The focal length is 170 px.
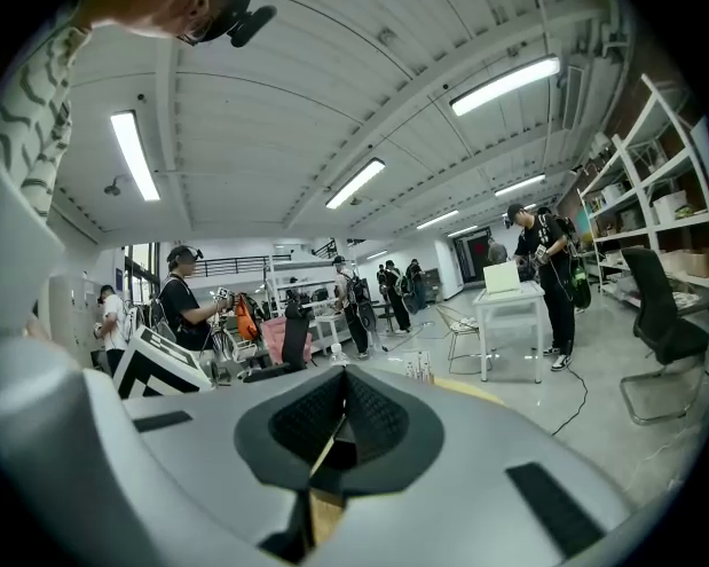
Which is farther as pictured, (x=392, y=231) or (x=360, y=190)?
(x=392, y=231)

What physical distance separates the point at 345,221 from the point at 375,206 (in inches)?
33.81

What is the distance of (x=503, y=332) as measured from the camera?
209.0cm

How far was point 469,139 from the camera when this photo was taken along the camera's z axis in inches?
72.33

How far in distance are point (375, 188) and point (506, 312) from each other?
2.838 meters

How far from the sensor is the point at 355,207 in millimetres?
3610

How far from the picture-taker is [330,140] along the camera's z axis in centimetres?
169.6

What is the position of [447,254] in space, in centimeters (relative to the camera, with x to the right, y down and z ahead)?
(267.6, -82.1, 463.2)

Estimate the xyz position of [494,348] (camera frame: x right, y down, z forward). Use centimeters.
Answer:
(177.9, 82.9, 179.1)

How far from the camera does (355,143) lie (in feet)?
5.480

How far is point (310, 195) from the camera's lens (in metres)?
2.533

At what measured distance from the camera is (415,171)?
8.570 feet

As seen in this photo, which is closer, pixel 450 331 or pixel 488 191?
pixel 450 331

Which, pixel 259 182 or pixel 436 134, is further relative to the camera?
pixel 259 182

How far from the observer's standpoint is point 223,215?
8.376 feet

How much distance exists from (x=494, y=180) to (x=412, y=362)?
15.435 ft

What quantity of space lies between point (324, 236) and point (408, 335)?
2910mm

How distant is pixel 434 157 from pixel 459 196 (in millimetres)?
2013

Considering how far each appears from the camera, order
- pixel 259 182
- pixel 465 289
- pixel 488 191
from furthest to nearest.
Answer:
pixel 465 289 → pixel 488 191 → pixel 259 182

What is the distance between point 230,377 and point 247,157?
3.274m

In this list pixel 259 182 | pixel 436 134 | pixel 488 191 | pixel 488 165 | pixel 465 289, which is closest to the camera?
pixel 436 134

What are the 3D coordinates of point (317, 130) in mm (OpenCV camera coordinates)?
(-392, -1692, 1507)

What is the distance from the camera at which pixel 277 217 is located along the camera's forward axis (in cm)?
321.4
